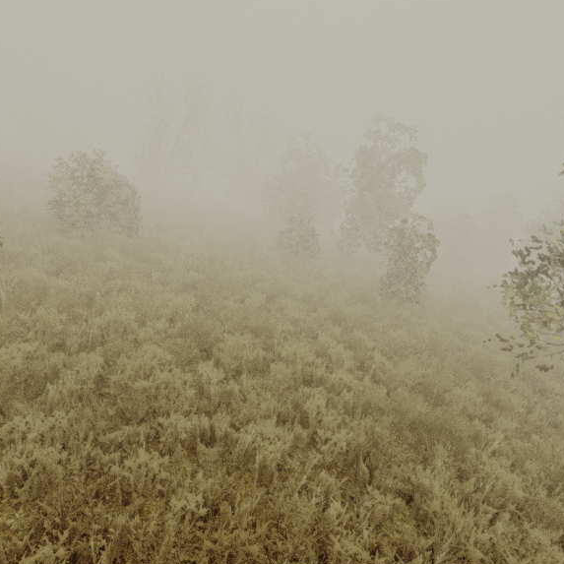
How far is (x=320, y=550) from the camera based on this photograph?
3.03m

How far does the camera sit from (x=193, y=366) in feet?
17.5

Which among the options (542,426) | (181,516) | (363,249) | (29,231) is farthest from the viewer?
(363,249)

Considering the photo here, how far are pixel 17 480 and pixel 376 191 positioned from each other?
54.8 ft

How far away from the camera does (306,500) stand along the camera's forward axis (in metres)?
3.13

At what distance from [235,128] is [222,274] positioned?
2610cm

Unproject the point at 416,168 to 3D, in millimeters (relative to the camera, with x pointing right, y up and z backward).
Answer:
(6708, 5641, -15682)

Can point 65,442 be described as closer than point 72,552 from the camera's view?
No

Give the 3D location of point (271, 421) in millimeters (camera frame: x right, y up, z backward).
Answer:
(-135, -1746, -3972)

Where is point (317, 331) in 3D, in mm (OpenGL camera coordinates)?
(795, -1098, -7098)

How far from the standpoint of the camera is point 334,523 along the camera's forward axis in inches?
112

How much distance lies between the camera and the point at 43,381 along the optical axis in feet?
13.5

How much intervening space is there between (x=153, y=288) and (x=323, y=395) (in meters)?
4.72

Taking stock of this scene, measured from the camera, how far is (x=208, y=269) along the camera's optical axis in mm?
9621

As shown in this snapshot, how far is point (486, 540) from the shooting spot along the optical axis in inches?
119

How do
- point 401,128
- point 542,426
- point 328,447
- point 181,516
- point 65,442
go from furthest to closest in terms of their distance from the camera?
point 401,128 → point 542,426 → point 328,447 → point 65,442 → point 181,516

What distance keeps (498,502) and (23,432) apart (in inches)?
219

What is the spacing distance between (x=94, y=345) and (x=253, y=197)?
30688mm

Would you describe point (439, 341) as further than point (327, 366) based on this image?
Yes

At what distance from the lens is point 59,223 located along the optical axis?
9.93 m

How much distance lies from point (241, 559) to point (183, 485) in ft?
3.10

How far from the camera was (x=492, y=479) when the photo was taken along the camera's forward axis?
12.8 feet

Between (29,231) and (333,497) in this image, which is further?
(29,231)
